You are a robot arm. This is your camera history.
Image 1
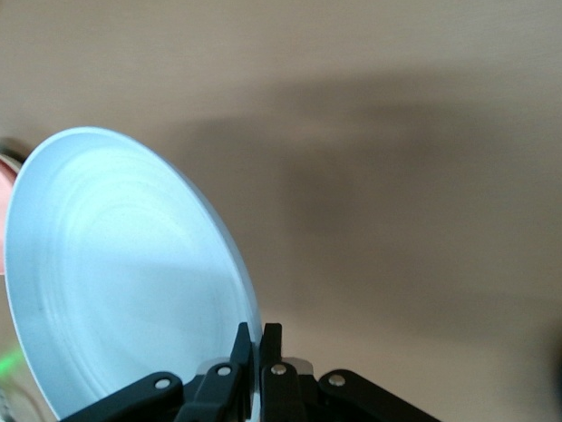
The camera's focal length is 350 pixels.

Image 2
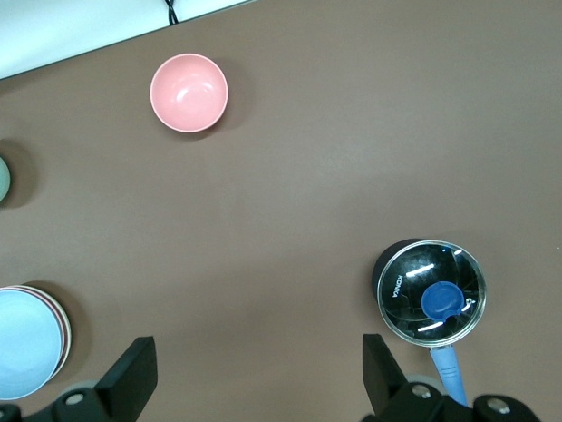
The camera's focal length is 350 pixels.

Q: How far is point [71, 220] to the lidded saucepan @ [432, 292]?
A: 670 mm
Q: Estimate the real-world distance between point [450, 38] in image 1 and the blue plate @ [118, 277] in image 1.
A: 279 mm
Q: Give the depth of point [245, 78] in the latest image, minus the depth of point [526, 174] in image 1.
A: 401 mm
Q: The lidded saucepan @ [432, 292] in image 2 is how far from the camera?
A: 541 mm
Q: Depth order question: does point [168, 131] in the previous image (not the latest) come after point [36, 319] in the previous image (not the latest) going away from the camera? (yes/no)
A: yes
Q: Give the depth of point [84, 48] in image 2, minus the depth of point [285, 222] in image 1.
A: 325 mm
